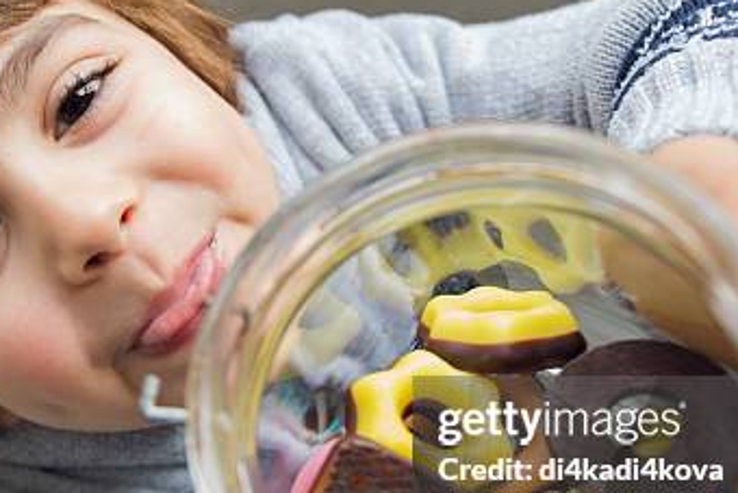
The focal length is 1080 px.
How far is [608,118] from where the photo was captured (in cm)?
52

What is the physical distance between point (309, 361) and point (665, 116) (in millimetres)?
169

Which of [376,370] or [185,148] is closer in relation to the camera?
[376,370]

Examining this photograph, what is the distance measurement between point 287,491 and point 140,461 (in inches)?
12.1

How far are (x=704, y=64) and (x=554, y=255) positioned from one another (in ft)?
0.52

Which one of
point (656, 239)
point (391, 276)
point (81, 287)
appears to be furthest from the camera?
point (81, 287)

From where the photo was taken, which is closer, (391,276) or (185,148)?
(391,276)

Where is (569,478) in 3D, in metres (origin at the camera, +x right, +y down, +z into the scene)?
(0.05, 0.06, 0.27)

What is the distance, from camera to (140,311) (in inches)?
16.8

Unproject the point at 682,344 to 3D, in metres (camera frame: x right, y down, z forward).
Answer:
(0.08, 0.03, 0.28)

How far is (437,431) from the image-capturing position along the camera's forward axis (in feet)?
0.94

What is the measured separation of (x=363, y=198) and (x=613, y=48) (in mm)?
288

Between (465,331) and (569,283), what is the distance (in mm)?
41

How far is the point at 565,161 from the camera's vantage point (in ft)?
0.83

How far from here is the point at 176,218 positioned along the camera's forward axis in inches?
17.0

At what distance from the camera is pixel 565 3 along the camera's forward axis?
0.78 meters

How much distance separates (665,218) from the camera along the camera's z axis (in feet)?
0.82

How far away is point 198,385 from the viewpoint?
0.25 metres

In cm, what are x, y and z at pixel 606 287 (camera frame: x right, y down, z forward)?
(6, 1, 30)

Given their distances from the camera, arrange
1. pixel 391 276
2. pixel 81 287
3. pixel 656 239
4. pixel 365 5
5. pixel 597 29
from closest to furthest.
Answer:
pixel 656 239
pixel 391 276
pixel 81 287
pixel 597 29
pixel 365 5

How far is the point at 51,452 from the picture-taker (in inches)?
22.5

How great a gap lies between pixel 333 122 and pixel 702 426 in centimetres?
38

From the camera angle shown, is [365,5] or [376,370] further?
[365,5]
